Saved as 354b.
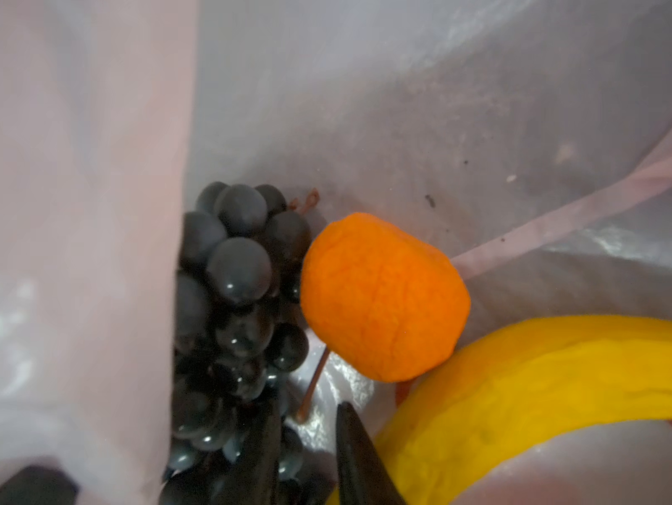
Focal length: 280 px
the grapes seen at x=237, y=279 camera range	0.077 m
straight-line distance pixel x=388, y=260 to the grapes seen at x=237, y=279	0.041 m
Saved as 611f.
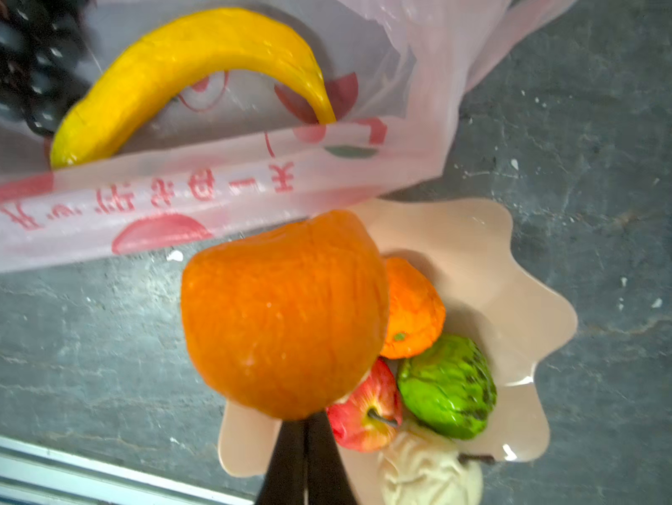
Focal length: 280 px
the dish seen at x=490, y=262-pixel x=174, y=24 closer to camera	pixel x=174, y=24
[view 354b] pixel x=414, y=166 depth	0.117 m
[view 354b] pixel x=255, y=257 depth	0.080 m
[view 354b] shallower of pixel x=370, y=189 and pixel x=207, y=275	pixel x=207, y=275
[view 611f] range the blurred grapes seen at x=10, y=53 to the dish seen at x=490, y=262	0.328 m
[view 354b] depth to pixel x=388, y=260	0.076 m
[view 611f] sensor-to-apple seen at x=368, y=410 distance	0.204 m
